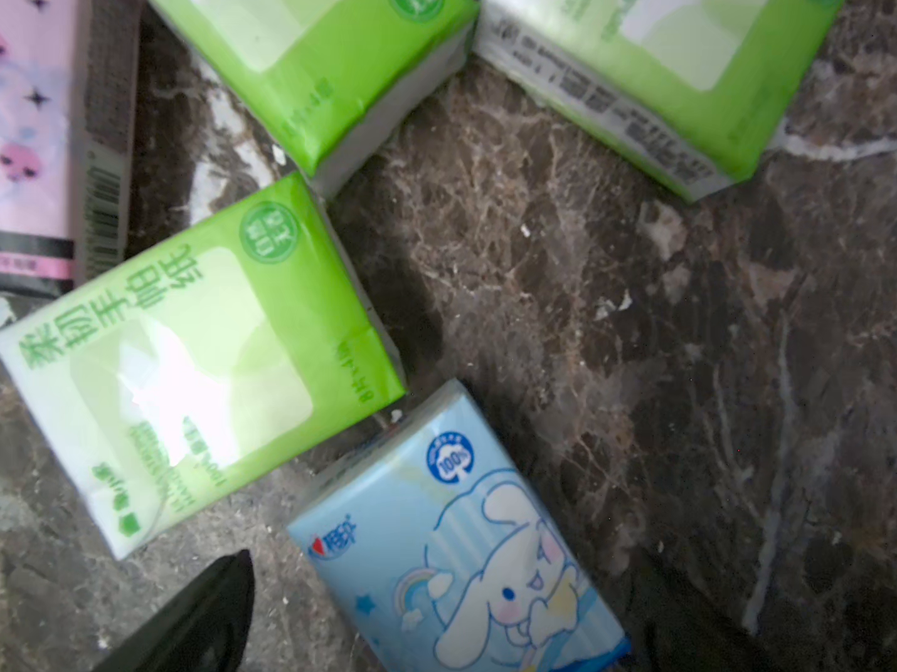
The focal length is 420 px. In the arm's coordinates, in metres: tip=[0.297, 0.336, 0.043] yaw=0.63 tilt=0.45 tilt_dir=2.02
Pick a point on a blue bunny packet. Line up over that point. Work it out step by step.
Blue bunny packet: pixel (465, 531)
Spot straight below the gripper: (436, 566)
Offset right in the image ~ 0.007 m
Offset up in the image ~ 0.007 m
Image right, in the arm's axes = (cos(yaw), sin(yaw)) = (cos(0.63), sin(0.63)) = (0.808, 0.589)
Image up, in the arm's axes = (-sin(yaw), cos(yaw)) = (-0.589, 0.808)
Move = offset right * image right + offset up * image up = 0.007 * (0.808, 0.589) + 0.007 * (-0.589, 0.808) = (0.002, 0.010) m
New position = tip + move = (0.297, 0.336) + (0.002, 0.010) = (0.299, 0.346) m
Length of the move = sqrt(0.002**2 + 0.010**2) = 0.010 m
Lined up already (within 0.02 m)? 0.010 < 0.02, so yes
